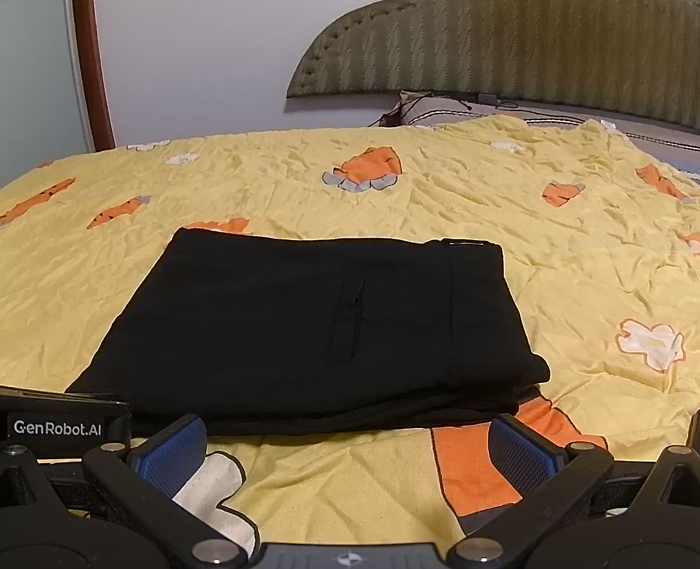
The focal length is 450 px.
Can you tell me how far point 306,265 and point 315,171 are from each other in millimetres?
323

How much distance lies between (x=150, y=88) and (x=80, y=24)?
410mm

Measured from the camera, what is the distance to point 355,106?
56.98 inches

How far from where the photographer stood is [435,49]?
127.9 centimetres

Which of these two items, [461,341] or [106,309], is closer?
[461,341]

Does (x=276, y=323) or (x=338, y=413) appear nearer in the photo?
(x=338, y=413)

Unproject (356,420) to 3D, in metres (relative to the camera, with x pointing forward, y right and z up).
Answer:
(0.226, 0.003, -0.070)

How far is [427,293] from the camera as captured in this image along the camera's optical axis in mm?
306

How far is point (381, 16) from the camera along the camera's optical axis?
1.253m

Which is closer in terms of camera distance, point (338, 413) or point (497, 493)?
point (497, 493)

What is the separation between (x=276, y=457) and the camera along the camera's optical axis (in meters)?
0.220

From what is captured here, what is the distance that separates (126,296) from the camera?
364 mm

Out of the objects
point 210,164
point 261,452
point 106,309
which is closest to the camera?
point 261,452

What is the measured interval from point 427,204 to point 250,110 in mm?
1173

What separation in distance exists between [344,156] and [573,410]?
565mm

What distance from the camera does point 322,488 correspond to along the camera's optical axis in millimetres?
202

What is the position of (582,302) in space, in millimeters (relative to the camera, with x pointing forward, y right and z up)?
(320, 183, -12)

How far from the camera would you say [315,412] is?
224 mm

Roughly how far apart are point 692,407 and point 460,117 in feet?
3.308

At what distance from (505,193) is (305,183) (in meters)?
0.267

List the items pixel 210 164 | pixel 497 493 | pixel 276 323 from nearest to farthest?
1. pixel 497 493
2. pixel 276 323
3. pixel 210 164

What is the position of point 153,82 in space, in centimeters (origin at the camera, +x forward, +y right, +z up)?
(141.8, -71.4, 75.0)

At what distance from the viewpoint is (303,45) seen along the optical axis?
1347 millimetres
